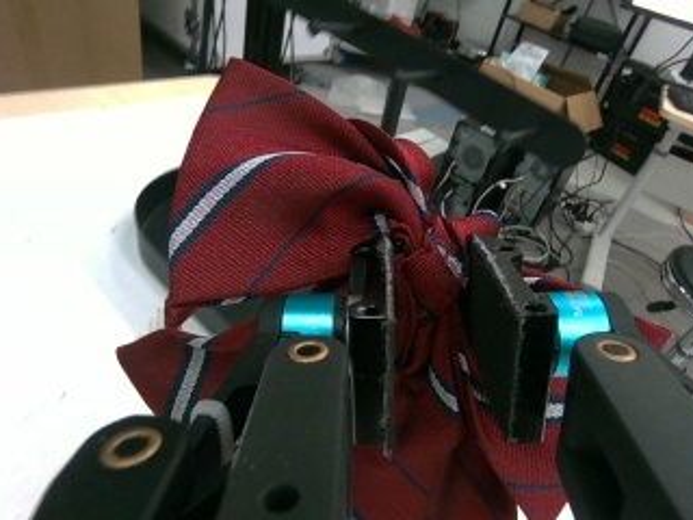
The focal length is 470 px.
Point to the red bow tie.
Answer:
[293, 204]

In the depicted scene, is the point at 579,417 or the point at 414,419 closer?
the point at 579,417

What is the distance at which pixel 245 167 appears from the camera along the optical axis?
10.6 centimetres

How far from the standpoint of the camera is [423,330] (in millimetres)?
110

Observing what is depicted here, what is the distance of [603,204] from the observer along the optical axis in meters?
1.940

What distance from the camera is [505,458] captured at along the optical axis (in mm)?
94

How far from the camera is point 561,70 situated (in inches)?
98.98

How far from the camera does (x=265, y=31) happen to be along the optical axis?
4.232ft

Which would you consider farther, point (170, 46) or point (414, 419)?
point (170, 46)

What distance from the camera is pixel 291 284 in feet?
0.349

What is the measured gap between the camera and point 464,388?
10.4 cm

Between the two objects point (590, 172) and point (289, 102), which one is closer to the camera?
point (289, 102)

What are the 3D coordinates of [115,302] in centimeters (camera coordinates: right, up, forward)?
(-15.4, -2.8, 32.8)

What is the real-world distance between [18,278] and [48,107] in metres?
0.275

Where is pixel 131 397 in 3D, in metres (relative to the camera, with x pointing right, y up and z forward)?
(-0.122, -0.078, 0.276)

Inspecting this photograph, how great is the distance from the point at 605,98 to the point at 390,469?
9.675 feet

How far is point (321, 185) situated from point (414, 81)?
17.4cm

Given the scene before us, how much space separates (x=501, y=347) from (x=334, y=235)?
0.045 metres
